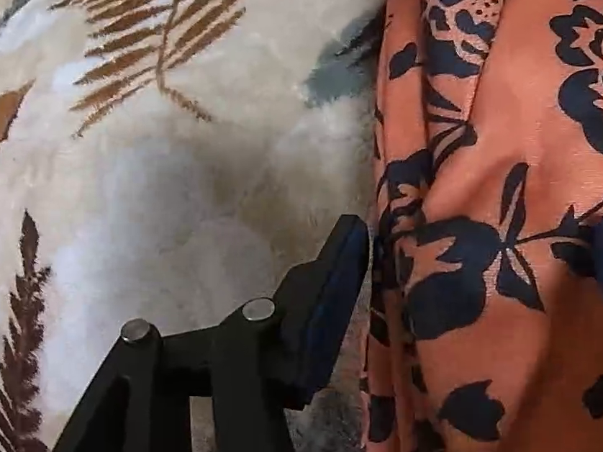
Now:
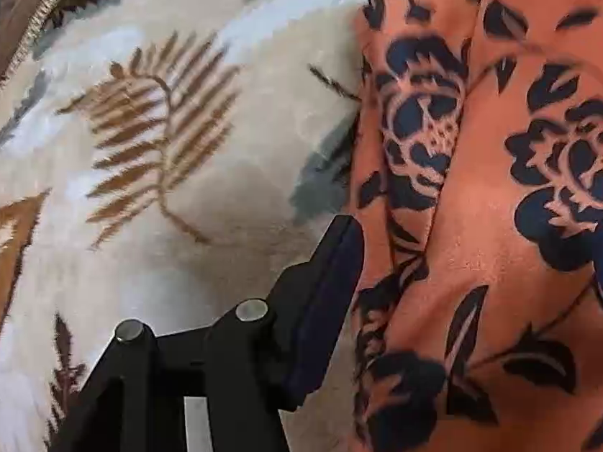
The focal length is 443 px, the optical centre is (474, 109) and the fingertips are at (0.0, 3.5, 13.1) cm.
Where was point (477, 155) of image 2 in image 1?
[522, 30]
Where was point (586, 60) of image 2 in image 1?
out of view
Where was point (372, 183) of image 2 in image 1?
[406, 55]
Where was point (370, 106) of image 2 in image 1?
out of view
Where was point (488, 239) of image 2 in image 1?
[534, 113]
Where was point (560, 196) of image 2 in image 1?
out of view
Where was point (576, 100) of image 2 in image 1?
out of view
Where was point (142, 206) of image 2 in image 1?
[137, 87]
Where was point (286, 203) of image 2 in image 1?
[301, 84]
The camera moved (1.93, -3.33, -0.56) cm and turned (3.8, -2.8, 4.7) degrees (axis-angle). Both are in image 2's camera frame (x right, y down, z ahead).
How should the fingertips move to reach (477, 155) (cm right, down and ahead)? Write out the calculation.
Match in image 1: (522, 30)
Lens distortion: small
Corrected for the turn = (522, 30) rotated by (-3.8, 2.8, -4.7) degrees = (538, 55)
Disparity in y = 55 - 155 = -100 px
Pixels from centre = 55 - 109 = -54 px
Depth = (focal length * move down - pixels from centre * move ahead) / disparity = (443 * (-3.33) - (-54) * (-0.56)) / (-100) = (-1475.19 - 30.24) / (-100) = -1505.43 / (-100) = 15.1 cm
Right of the camera = (x - centre x) * depth / focal length = (477 - 474) * 15.1 / 443 = 0.1 cm
Down from the camera = (y - centre y) * depth / focal length = (155 - 109) * 15.1 / 443 = 1.6 cm
Offset = (right, down, depth) - fingertips = (0.1, 1.6, 15.1) - (0.0, 3.5, 13.1) = (0.1, -1.9, 2.0) cm
Would the fingertips close on that exact spot? no
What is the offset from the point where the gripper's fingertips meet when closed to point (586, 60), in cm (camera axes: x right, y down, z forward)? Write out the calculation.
Match in image 1: out of view, so can't triangulate
Depth by eye ~ 18.0 cm
Right of the camera = (x - centre x) * depth / focal length = (586 - 474) * 18.0 / 443 = 4.6 cm
Down from the camera = (y - centre y) * depth / focal length = (60 - 109) * 18.0 / 443 = -2.0 cm
Offset = (right, down, depth) - fingertips = (4.6, -2.0, 18.0) - (0.0, 3.5, 13.1) = (4.6, -5.5, 4.9) cm
Would the fingertips close on that exact spot? no
